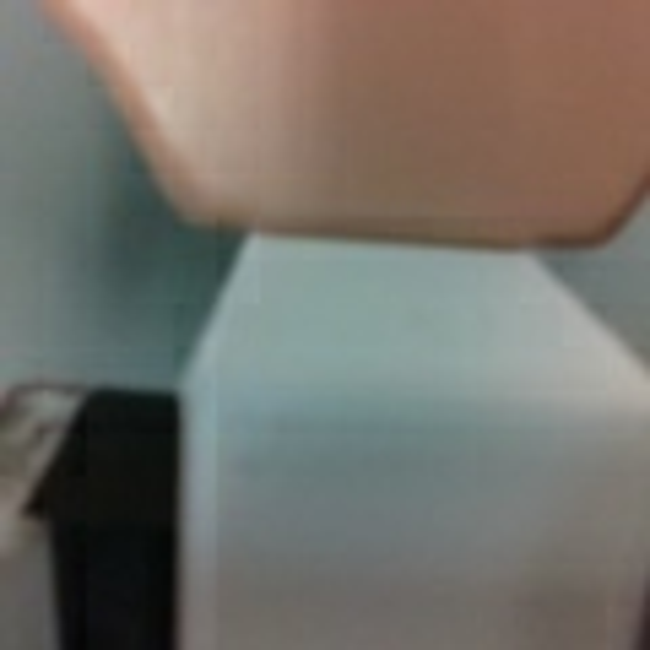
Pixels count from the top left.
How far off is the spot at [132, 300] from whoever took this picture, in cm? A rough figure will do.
21cm
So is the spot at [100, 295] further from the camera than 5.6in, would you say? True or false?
True
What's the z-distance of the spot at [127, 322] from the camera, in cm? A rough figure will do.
21cm
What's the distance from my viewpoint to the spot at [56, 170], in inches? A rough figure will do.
8in
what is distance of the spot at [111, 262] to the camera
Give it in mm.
205mm
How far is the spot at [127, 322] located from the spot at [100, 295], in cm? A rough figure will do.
1cm
